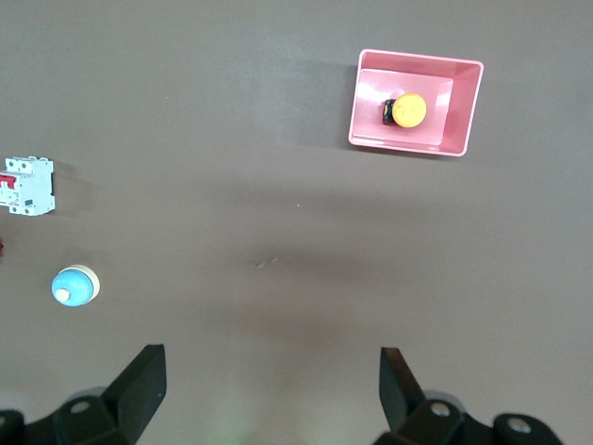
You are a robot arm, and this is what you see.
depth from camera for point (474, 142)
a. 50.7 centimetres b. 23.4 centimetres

a

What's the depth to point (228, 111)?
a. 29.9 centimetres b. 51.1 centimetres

b

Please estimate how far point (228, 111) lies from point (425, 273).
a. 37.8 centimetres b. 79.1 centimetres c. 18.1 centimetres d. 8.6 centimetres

a

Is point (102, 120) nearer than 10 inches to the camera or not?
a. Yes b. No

b

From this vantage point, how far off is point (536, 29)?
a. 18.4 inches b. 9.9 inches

a

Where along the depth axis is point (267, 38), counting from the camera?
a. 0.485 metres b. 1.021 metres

a

